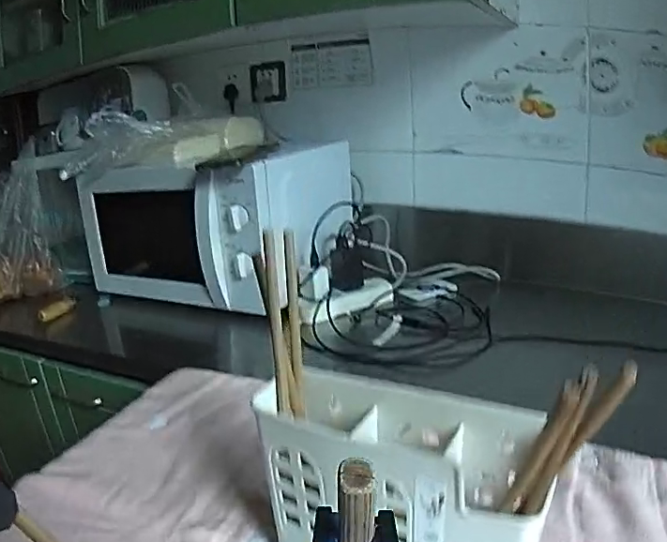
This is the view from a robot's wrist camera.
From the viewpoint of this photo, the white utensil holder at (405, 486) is 0.310m away.
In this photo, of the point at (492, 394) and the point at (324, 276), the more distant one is the point at (324, 276).
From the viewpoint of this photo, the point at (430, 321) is 0.874m away.
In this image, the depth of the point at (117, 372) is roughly 0.849m.
